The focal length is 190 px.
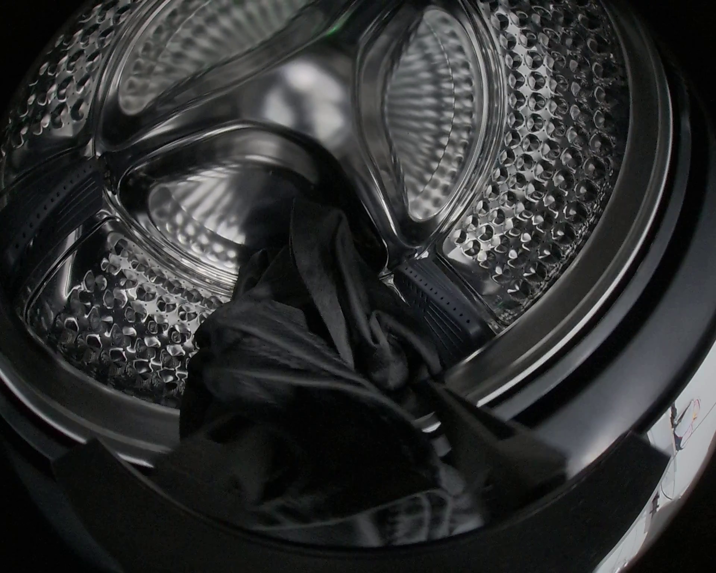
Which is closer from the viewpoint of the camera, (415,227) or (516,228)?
(516,228)

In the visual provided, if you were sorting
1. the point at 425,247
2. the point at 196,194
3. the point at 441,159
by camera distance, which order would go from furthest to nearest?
the point at 425,247 > the point at 441,159 > the point at 196,194

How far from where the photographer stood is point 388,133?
0.550 ft

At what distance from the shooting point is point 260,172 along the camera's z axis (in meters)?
0.168

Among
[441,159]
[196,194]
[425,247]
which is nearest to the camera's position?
[196,194]

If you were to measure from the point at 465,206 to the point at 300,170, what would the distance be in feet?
0.763

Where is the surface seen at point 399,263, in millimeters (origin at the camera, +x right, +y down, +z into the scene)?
(63, -34, 289)

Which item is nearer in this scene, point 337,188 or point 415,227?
point 337,188

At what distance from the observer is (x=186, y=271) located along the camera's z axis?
19.5cm

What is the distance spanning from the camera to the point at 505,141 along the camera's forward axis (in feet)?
0.589

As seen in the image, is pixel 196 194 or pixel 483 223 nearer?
pixel 196 194

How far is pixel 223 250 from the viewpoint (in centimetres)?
22.1

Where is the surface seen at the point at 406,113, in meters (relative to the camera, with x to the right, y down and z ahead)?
(0.052, -0.182, 0.160)

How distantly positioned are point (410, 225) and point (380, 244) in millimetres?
53

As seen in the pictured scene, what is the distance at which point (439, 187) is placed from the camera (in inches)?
9.91

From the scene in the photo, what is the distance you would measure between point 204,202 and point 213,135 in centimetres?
7.7

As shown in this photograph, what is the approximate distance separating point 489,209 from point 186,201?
1.233 feet

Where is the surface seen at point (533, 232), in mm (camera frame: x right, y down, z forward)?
(210, -63, 178)

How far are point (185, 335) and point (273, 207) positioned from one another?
17.4cm

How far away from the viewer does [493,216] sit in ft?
0.725

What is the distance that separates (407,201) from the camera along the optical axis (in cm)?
24.1

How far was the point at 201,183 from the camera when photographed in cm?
15.6
